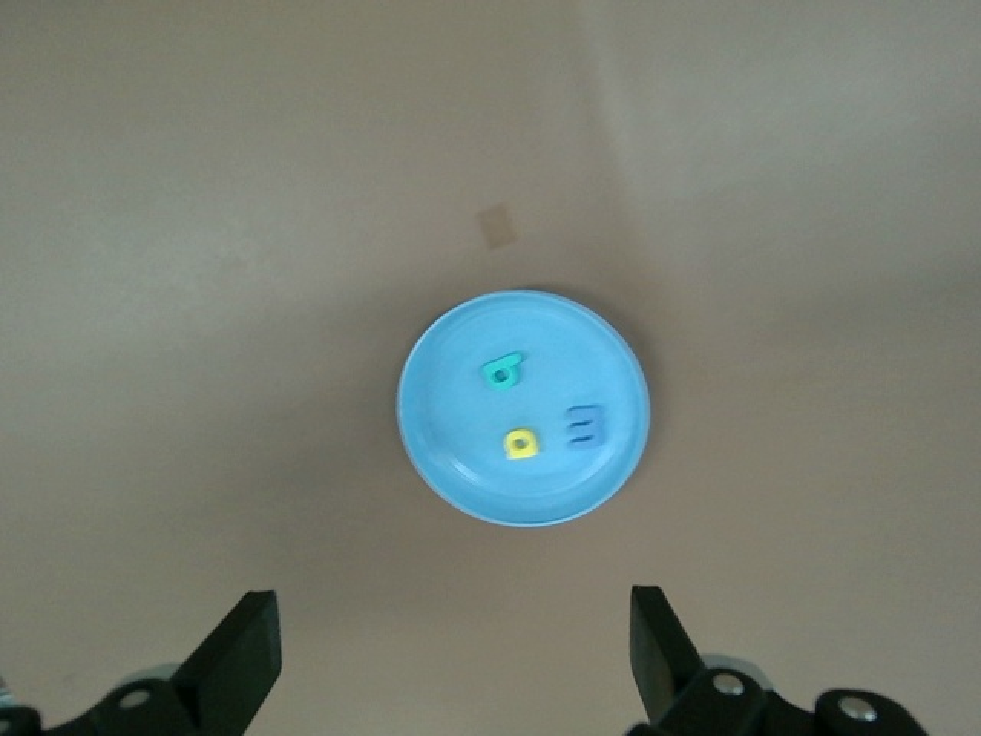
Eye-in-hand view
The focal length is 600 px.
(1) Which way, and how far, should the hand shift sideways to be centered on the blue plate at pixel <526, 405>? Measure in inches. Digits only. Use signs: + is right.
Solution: +1.4
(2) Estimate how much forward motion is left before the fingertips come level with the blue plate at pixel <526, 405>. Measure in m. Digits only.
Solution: 0.326
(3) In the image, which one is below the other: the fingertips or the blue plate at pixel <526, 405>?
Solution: the fingertips
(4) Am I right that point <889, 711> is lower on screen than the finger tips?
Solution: yes
